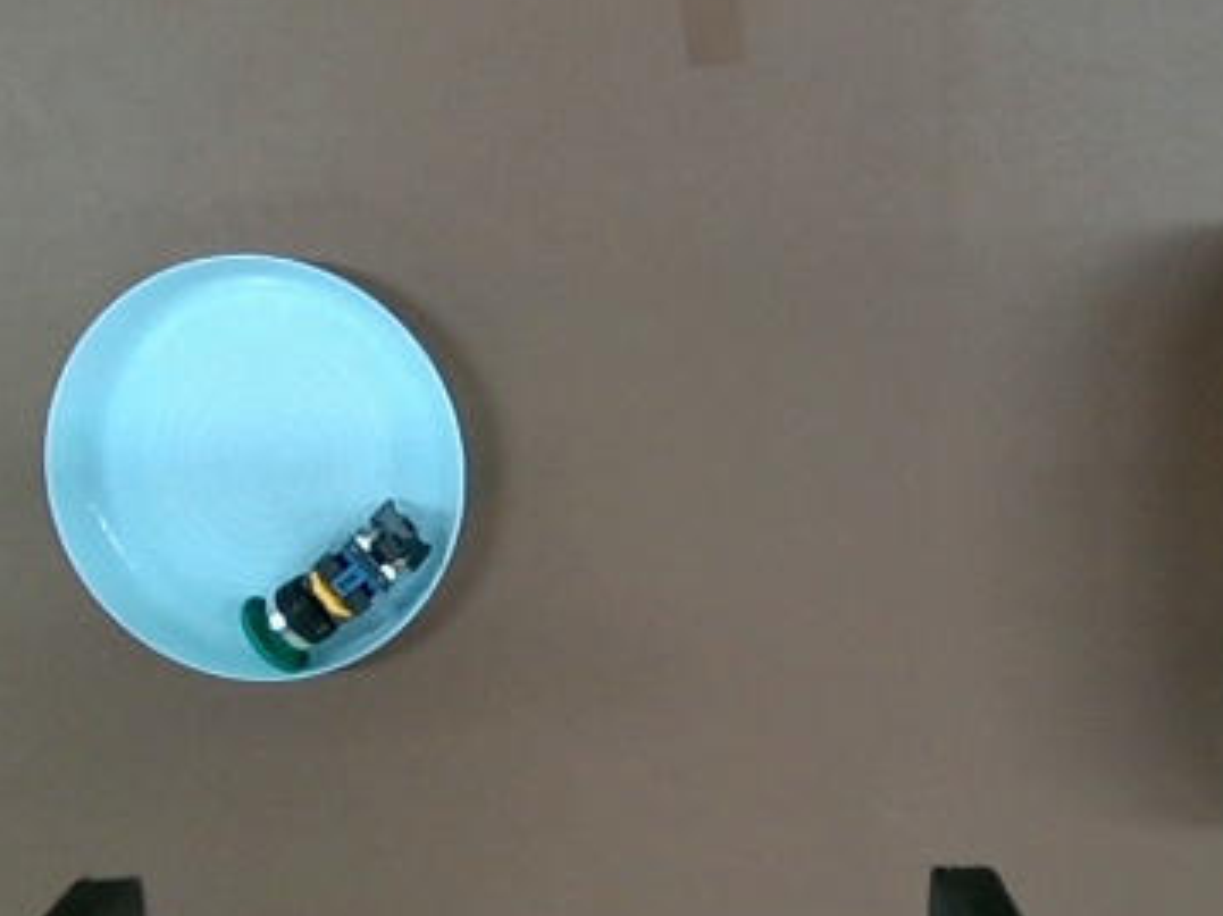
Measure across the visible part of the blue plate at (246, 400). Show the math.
Real size ≈ 18.3 cm
Opposite edges: (255, 257), (255, 679)
Apparent size = 679 − 257 = 422 px
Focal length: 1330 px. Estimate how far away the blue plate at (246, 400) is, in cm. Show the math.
Distance from the camera = focal length × real size / apparent size = 1330 × 18.3 / 422 = 57.7 cm
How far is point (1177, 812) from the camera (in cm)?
56.1
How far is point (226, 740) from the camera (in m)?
0.597
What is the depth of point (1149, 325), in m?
0.538
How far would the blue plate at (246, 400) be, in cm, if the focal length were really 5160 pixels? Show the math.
Distance from the camera = focal length × real size / apparent size = 5160 × 18.3 / 422 = 223.8 cm
